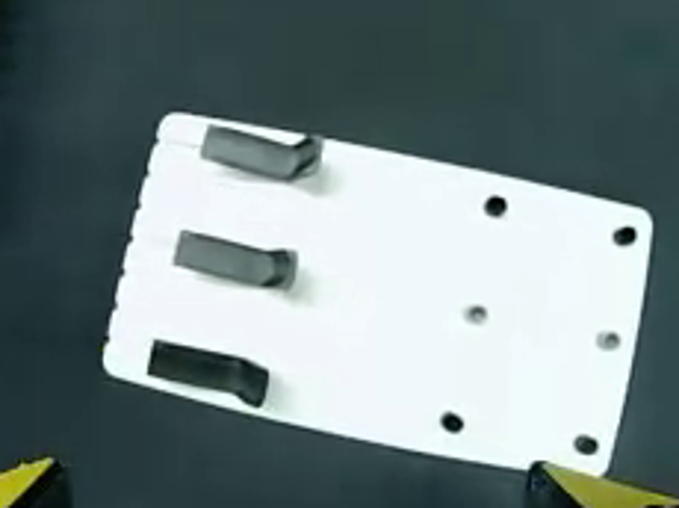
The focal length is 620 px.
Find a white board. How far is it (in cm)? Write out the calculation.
Pixel: (459, 311)
Edges: (351, 435), (412, 158)
Apparent size = sqrt((412 - 351)^2 + (435 - 158)^2) = 284 px
Real size: about 15.8 cm
Depth = focal length * real size / apparent size = 620 * 15.8 / 284 = 34.5 cm
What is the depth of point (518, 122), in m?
0.35
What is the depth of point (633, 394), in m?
0.32
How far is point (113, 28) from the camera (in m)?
0.39
